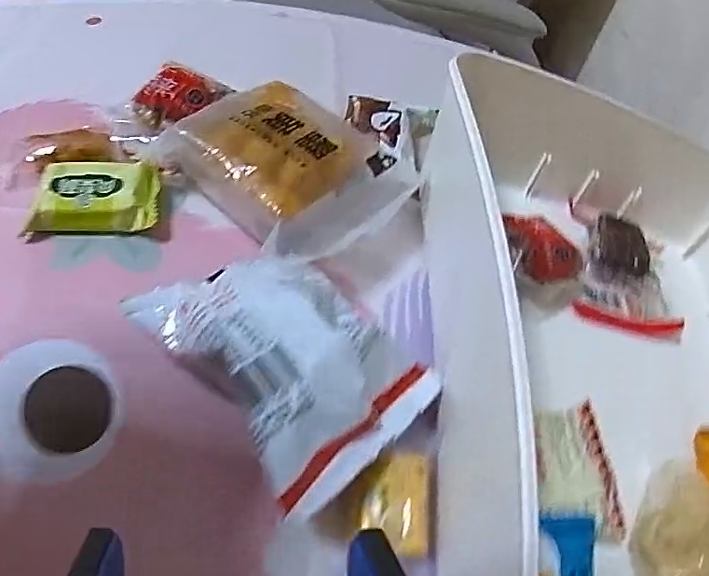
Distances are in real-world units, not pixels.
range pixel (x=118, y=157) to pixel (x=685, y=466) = 36.5 cm.
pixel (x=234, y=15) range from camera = 42.4 cm.
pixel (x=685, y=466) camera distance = 28.3 cm.
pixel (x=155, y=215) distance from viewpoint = 26.9 cm.
